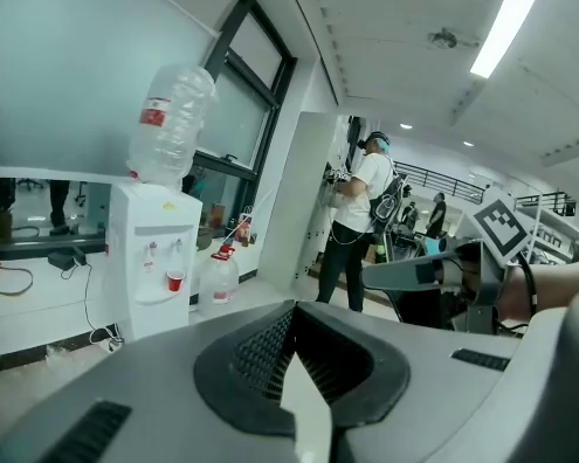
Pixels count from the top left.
Depth of the point at (236, 143) from the viewer? Reply in plain English.
I'd say 1.53 m.
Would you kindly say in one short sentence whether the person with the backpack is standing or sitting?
The person is standing.
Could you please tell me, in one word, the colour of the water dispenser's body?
White
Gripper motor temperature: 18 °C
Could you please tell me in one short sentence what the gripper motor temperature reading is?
The gripper motor temperature is 18 °C.
Can you tell how far the point at (322, 85) is from the camera? Reply in plain English.
Somewhere near 1.91 m.
Please tell me the depth of the point at (207, 216) as seen from the camera. Reply in plain English.
Looks like 1.84 m.
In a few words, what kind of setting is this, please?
An indoor lab or workspace
